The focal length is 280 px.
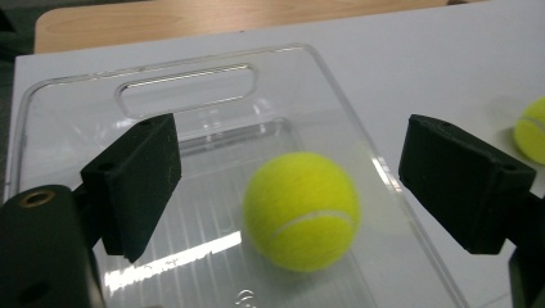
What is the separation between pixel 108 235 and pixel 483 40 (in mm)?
430

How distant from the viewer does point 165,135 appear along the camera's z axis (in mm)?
91

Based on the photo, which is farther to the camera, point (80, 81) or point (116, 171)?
point (80, 81)

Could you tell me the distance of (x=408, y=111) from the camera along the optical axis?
26.3 centimetres

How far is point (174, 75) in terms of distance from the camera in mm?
161

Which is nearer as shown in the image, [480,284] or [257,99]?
[480,284]

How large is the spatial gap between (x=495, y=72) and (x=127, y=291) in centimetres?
40.2

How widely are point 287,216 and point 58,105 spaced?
13.8cm

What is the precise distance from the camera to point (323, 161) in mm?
147

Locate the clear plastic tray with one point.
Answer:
(194, 90)

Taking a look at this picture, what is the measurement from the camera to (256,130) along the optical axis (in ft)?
0.756

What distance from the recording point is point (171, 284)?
0.543ft

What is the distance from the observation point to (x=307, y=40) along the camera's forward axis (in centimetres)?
30.0

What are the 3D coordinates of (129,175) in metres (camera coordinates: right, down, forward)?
(-0.036, 0.005, 0.071)

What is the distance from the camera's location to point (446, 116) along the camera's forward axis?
0.266 meters

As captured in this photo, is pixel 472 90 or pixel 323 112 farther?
pixel 472 90

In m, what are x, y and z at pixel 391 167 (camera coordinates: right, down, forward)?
(0.097, 0.011, 0.227)

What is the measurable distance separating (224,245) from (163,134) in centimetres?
11.2
